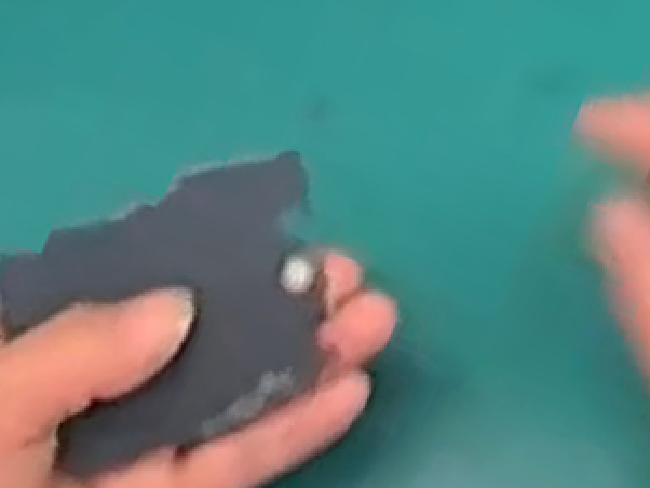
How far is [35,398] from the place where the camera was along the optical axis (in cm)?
38.6

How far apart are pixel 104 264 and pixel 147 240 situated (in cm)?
1.2

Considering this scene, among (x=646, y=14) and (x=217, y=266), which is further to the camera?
(x=646, y=14)

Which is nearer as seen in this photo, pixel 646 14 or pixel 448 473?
pixel 448 473

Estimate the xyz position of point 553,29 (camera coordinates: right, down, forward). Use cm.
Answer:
(7.6, -7.1, 55.5)

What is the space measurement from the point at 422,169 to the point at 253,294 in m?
0.170

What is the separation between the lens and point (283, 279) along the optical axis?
0.411 m

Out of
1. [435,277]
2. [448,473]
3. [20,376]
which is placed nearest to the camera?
[20,376]

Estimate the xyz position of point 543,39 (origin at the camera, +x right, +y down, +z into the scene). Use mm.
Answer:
(72, -68, 557)

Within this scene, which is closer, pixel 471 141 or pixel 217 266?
pixel 217 266

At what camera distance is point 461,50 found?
1.821 ft

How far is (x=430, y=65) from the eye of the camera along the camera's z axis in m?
0.557

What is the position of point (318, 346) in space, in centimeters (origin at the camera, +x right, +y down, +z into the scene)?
(-0.1, 2.5, 41.4)

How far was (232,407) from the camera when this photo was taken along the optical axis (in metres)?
0.413

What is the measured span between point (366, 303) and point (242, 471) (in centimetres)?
5.1

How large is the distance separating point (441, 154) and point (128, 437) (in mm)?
194

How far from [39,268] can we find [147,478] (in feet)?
0.187

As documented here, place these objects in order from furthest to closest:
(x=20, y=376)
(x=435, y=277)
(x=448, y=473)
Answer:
(x=435, y=277) → (x=448, y=473) → (x=20, y=376)

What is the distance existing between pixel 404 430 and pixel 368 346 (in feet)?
0.312

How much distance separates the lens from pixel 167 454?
1.387ft

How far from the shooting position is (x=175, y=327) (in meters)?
0.402

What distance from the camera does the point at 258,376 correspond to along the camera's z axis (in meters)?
0.413

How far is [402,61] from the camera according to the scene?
0.555 m
